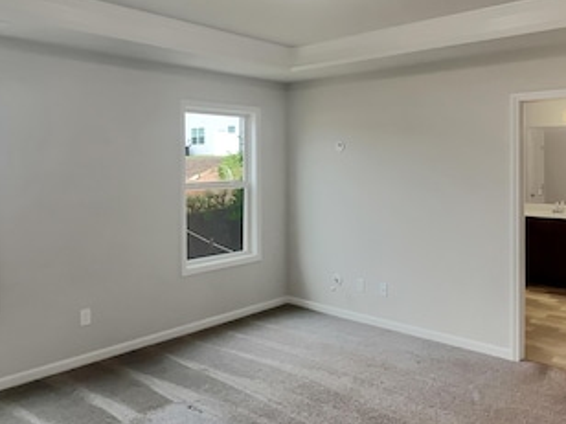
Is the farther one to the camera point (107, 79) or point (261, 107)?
point (261, 107)

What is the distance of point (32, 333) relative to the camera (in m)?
4.08

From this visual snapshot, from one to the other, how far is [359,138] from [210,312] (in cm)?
222

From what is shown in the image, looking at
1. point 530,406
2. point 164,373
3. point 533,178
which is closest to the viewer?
point 530,406

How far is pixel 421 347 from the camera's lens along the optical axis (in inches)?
184

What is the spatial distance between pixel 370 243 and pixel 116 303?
2.39m

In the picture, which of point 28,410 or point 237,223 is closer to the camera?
point 28,410

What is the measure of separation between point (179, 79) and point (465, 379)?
3.44 metres

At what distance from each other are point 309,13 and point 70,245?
8.08 ft

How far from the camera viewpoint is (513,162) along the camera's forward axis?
4349mm

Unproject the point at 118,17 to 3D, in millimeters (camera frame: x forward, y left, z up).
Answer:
(3857, 1093, 1285)

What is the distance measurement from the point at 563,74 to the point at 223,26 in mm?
2534

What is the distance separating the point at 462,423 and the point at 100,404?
230cm

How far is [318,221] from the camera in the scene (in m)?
5.84

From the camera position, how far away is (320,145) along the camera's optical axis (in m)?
5.80

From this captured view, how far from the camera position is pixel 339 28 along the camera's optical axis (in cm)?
444

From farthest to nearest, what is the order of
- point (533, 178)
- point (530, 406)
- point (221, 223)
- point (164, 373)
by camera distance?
point (533, 178), point (221, 223), point (164, 373), point (530, 406)

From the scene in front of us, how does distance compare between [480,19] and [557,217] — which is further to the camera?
[557,217]

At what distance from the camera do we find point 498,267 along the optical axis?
4.44 meters

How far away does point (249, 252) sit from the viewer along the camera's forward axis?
5851 millimetres

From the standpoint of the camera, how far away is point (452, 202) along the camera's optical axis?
4.74 meters

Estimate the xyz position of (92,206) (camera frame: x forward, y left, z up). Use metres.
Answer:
(4.43, 1.49, 0.03)

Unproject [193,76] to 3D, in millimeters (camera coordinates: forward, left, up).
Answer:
(5148, 797, 1206)
